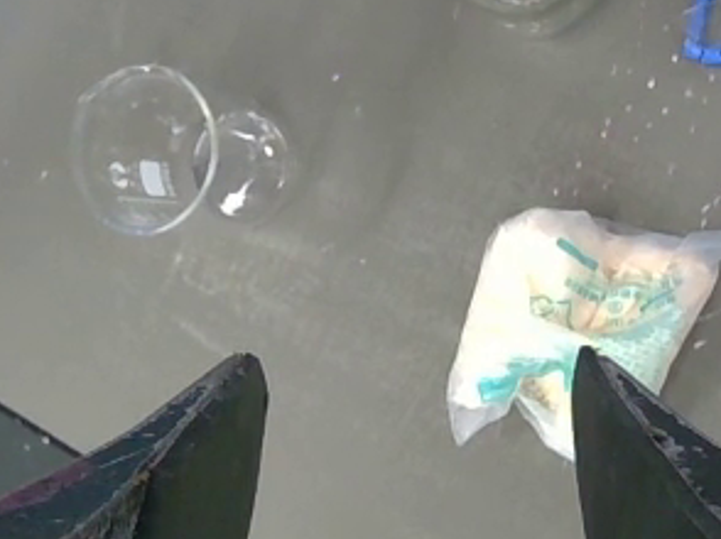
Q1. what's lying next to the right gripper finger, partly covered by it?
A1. a whitish plastic packet with green print

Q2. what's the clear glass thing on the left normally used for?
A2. holding drinks or other contents

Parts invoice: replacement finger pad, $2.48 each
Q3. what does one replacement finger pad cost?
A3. One replacement finger pad costs $2.48.

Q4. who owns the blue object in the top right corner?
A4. can't tell from the photo

Q5. Could you estimate how far point (x=396, y=160) is from the camera? Tell me briefly.
A5. Measured from the camera, point (x=396, y=160) is 14.6 inches away.

